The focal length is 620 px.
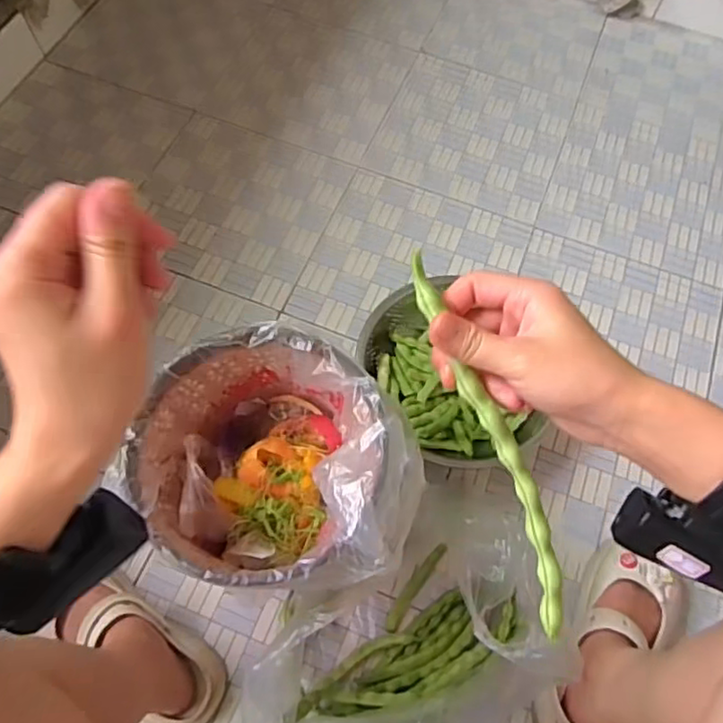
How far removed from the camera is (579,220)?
3.232ft

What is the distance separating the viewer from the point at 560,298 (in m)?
0.328

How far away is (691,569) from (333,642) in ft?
1.536

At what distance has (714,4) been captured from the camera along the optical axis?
116.6cm

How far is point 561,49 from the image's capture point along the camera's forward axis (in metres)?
1.170

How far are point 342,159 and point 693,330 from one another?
60.6 cm

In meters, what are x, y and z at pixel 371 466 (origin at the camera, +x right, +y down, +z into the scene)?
(0.009, 0.088, 0.522)

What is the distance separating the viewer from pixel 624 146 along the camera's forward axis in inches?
42.05

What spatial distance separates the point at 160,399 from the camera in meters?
0.556

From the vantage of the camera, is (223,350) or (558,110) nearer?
(223,350)

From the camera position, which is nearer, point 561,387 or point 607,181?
point 561,387

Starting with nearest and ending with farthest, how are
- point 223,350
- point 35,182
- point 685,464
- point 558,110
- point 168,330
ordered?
point 685,464 → point 223,350 → point 168,330 → point 35,182 → point 558,110

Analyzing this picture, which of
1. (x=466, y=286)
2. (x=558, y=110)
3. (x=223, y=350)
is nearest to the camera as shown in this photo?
(x=466, y=286)

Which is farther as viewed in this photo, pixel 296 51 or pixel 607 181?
pixel 296 51

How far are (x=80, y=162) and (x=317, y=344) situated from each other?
2.237ft

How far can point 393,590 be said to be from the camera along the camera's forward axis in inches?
28.85

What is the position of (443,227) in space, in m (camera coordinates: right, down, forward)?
(0.129, -0.211, 0.970)

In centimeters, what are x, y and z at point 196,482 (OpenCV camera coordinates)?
(-15.1, 11.1, 56.7)

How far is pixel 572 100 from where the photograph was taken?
1.107 m

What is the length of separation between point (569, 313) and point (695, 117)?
101.5 cm

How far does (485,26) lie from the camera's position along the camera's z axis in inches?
47.27

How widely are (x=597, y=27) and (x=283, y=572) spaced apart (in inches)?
47.22

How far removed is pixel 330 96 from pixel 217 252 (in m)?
0.375
